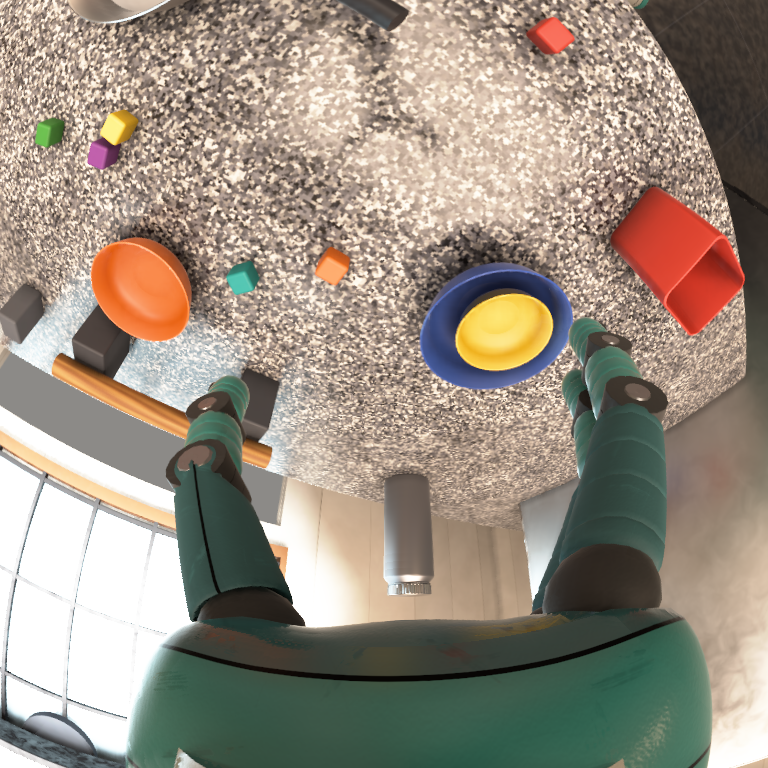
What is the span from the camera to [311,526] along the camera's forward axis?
145.0 centimetres

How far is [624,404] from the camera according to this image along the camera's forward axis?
62mm

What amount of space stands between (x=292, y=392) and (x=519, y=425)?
422mm

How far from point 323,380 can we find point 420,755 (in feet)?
1.65

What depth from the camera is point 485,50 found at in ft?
0.57

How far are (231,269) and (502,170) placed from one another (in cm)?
30.7

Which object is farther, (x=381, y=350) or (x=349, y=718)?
(x=381, y=350)

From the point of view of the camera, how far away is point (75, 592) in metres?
0.63

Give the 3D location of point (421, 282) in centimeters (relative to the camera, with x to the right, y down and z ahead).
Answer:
(4.3, -11.7, 37.1)

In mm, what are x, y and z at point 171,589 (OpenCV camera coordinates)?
(-789, 763, 901)

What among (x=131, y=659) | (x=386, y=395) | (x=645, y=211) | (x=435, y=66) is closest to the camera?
(x=435, y=66)

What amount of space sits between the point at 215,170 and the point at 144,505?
4.060 feet

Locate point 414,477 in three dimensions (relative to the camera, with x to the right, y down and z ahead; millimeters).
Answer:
(70, 215, 747)

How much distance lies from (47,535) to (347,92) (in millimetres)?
1494

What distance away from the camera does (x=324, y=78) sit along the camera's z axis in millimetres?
199

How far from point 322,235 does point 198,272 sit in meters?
0.17

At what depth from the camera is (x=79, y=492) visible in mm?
871

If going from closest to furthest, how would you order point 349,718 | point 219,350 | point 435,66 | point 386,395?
point 349,718 < point 435,66 < point 219,350 < point 386,395

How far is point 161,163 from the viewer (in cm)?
23.9

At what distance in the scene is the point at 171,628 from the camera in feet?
2.66

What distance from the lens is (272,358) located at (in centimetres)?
46.8

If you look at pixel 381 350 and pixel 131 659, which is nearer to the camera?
pixel 381 350

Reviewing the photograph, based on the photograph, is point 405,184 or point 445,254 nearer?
point 405,184
